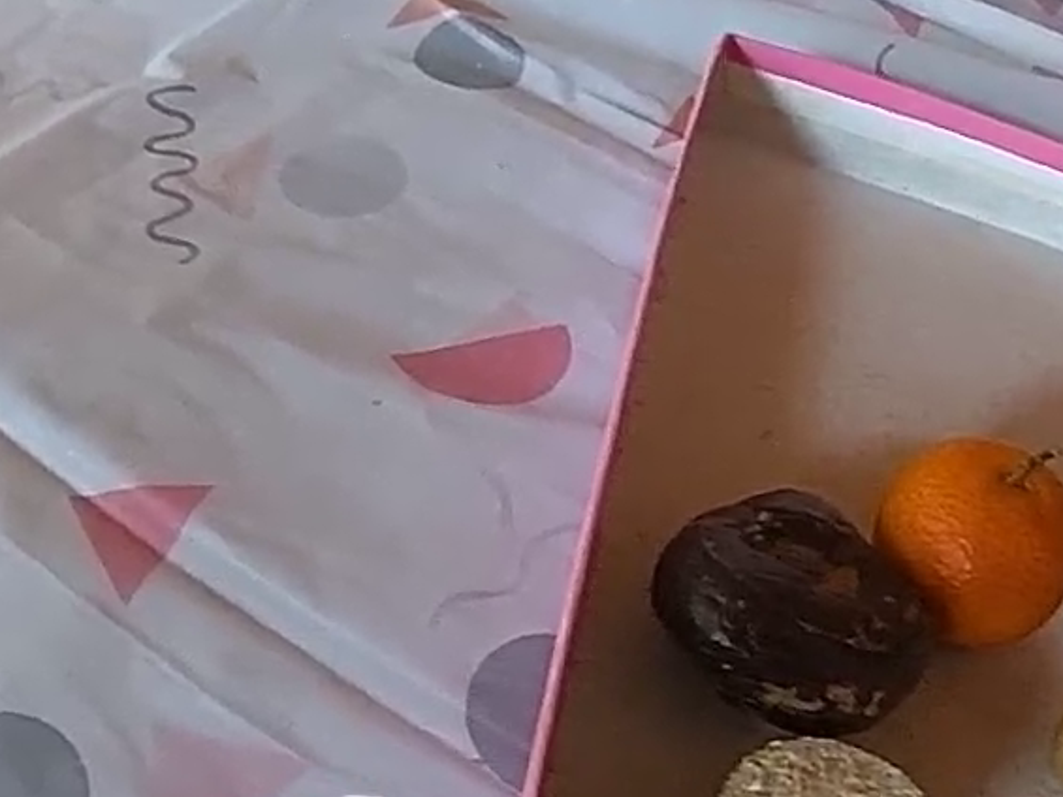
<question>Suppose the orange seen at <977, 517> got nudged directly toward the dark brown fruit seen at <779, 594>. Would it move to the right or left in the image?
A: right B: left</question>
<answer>B</answer>
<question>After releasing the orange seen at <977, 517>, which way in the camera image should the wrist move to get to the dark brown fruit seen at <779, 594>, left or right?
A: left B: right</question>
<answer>A</answer>
